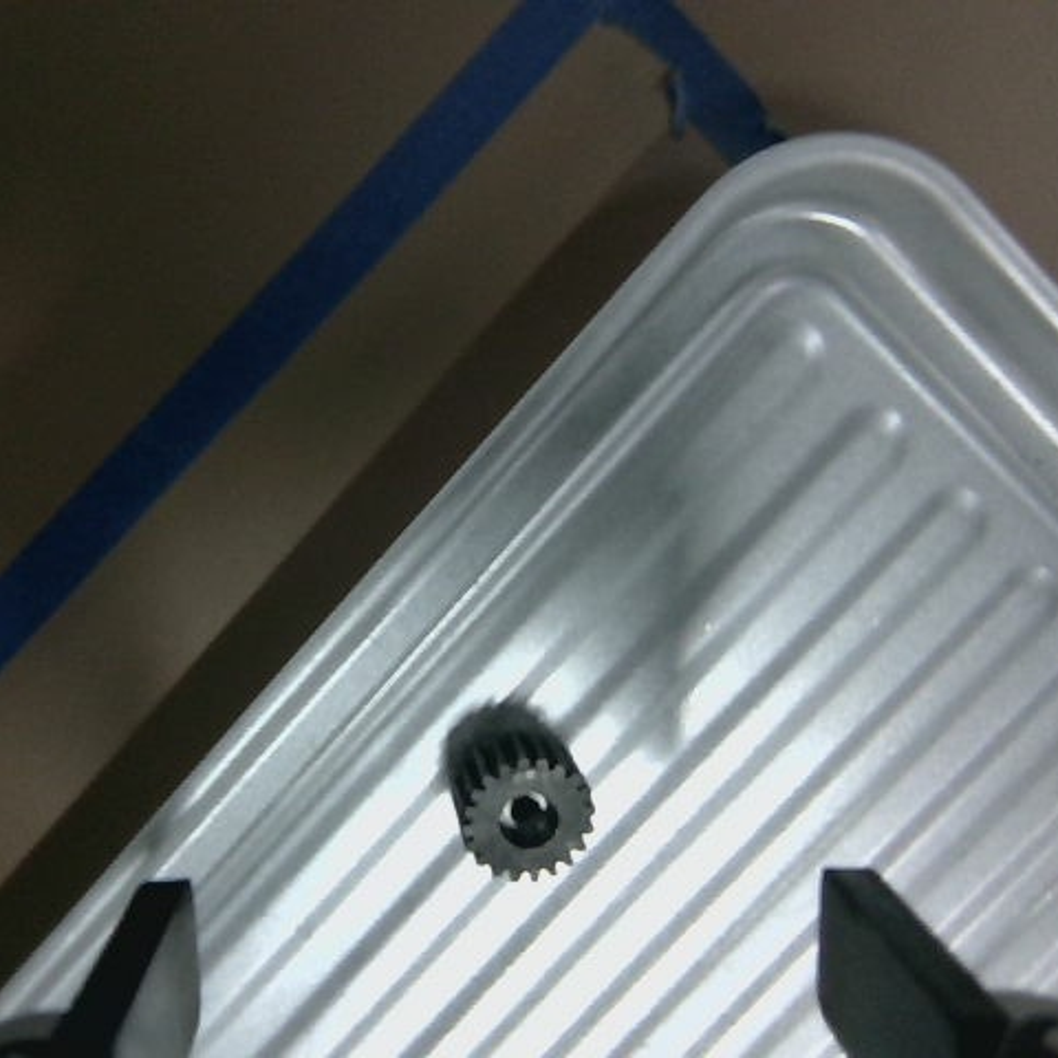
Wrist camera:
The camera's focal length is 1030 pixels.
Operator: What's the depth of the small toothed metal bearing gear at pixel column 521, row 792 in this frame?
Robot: ~159 mm
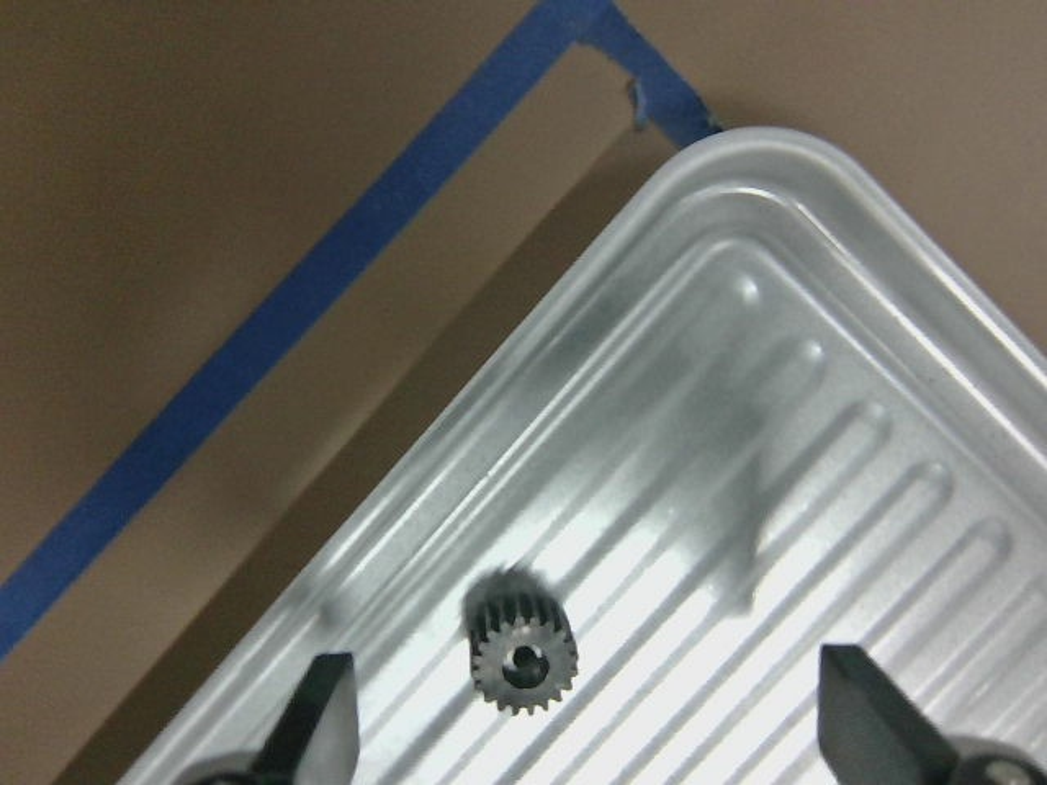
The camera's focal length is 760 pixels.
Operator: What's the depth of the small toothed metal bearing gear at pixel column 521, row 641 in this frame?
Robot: ~147 mm
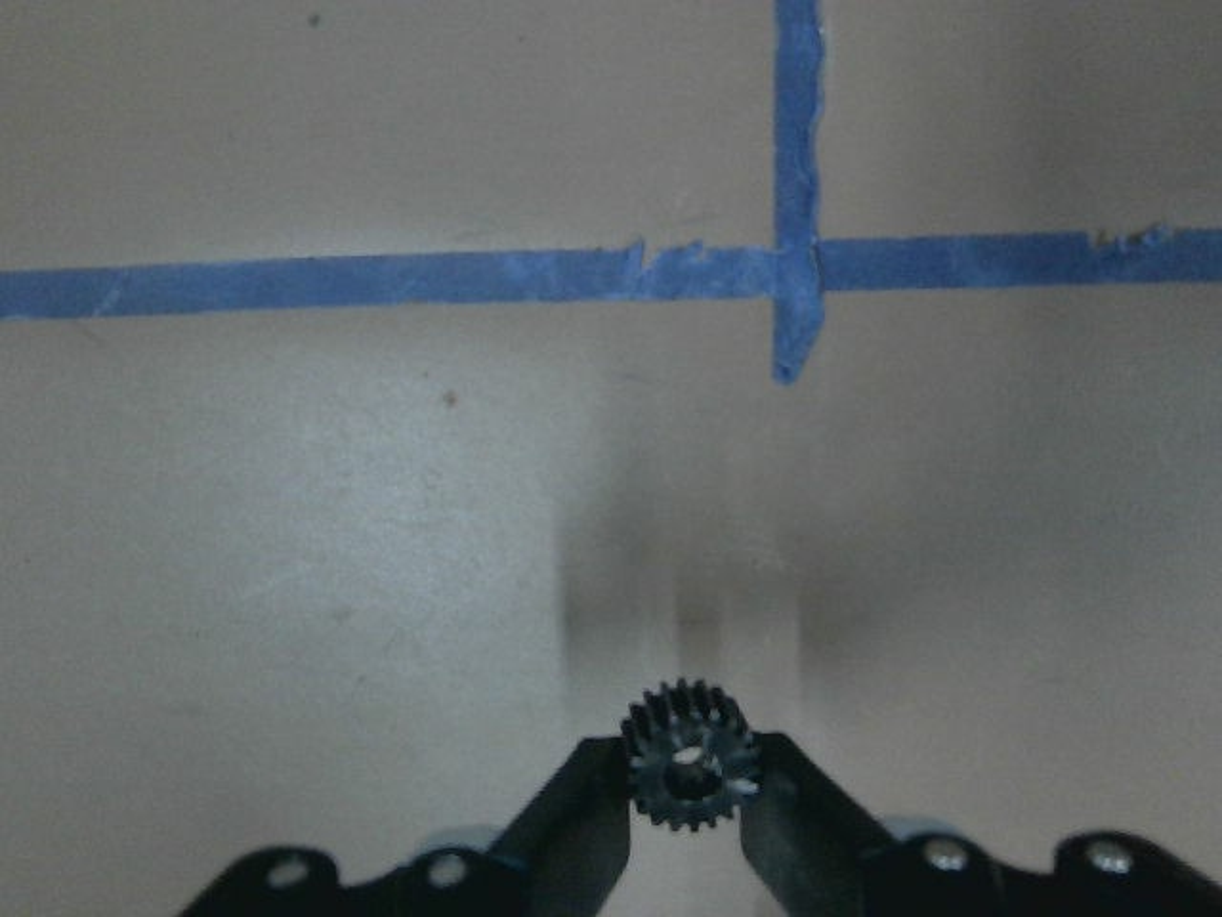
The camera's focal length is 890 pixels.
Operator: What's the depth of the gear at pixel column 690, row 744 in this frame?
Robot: ~139 mm
